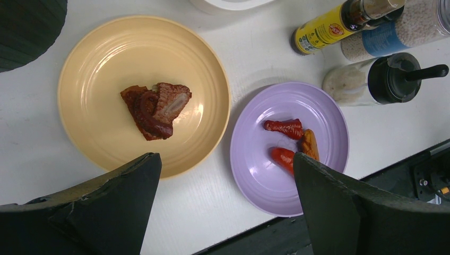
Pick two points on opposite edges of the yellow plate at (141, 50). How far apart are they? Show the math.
Real size ≈ 19.8 cm
Edge pixels: (59, 84), (229, 106)
Apparent size = sqrt((229 - 59)^2 + (106 - 84)^2) = 171 px
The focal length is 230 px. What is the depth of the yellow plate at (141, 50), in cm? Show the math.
Distance from the camera = focal length * real size / apparent size = 230 * 19.8 / 171 = 26.6 cm
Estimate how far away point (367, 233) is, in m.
0.07
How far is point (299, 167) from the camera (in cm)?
13.7
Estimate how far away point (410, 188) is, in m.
0.45
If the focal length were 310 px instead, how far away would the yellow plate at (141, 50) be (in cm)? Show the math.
Distance from the camera = focal length * real size / apparent size = 310 * 19.8 / 171 = 35.9 cm
